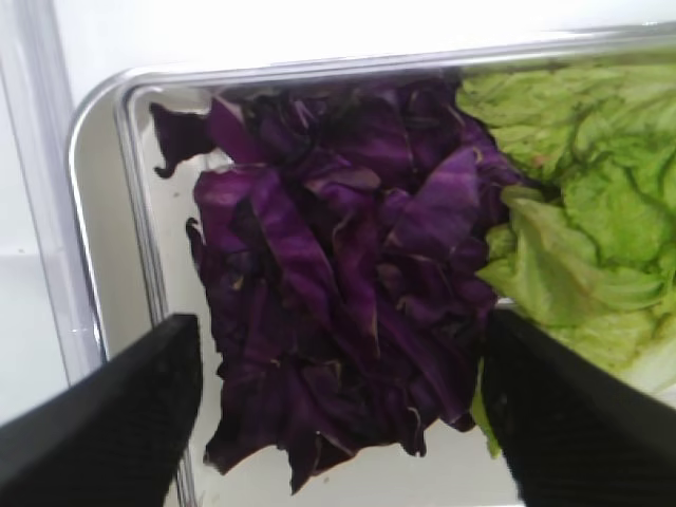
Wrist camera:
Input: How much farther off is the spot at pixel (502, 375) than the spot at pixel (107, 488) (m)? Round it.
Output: 0.03 m
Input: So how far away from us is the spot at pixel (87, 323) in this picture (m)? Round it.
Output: 0.19 m
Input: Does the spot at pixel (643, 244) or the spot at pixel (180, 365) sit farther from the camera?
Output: The spot at pixel (643, 244)
